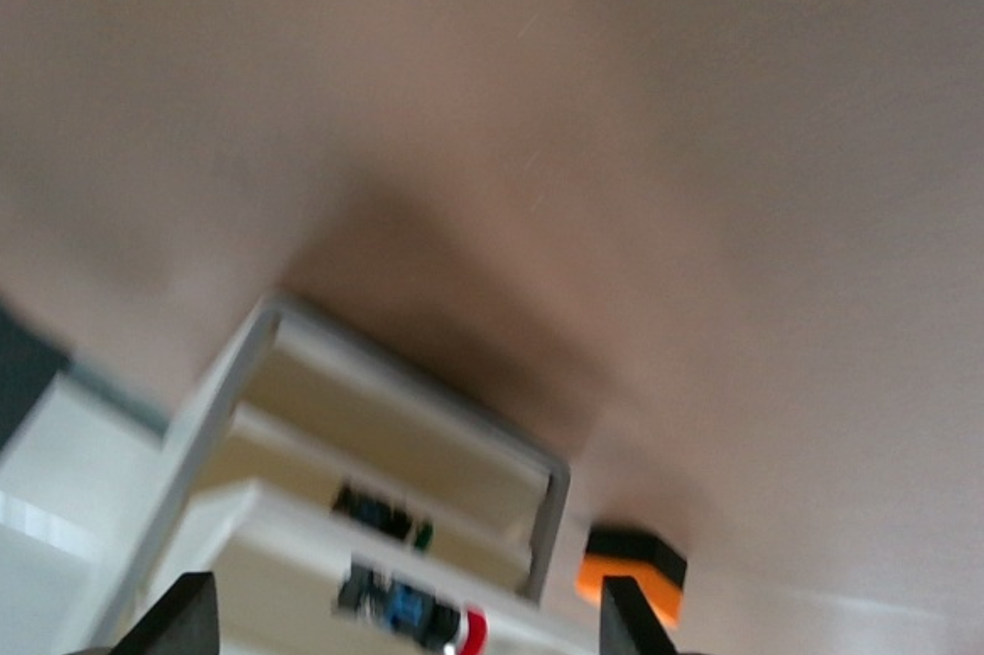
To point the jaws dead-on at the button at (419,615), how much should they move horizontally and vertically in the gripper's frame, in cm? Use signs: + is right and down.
[-0.5, 8.2]
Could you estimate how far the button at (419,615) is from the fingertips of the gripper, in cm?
18.3
